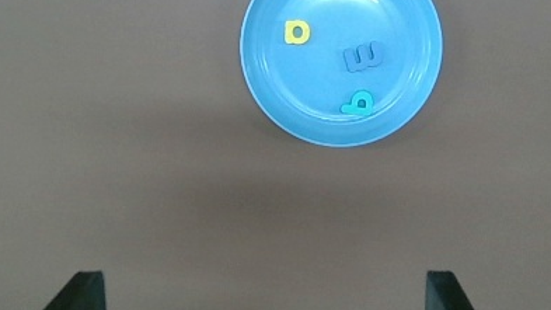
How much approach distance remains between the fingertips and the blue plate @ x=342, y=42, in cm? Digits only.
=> 39.1
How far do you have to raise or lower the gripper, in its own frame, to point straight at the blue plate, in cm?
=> up 6.3
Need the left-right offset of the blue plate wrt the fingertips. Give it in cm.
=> right 5.1
